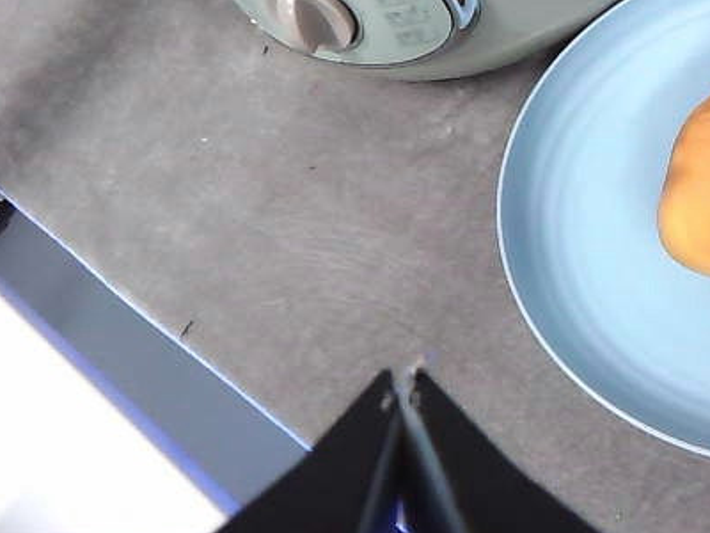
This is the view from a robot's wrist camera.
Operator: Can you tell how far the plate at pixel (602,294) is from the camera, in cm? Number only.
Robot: 31.0
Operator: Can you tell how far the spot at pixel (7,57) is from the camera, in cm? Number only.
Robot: 54.6
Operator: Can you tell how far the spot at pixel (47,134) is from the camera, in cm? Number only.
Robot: 50.1
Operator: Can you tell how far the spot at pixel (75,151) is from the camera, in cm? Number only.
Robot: 48.4
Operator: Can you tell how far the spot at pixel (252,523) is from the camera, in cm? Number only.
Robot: 8.5
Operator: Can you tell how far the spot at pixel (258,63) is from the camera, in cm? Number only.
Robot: 44.3
